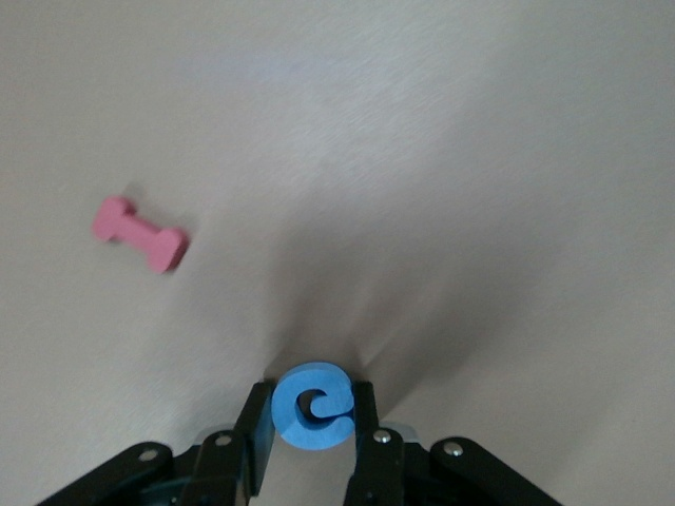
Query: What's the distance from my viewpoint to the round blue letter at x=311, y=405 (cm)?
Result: 14.9
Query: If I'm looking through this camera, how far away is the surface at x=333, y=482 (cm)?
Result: 16.1
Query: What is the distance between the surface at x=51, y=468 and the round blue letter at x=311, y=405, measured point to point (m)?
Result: 0.114
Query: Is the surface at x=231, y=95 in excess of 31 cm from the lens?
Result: no
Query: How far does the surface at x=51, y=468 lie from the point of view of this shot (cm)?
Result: 16.6
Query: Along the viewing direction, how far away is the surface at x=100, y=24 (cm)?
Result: 14.5
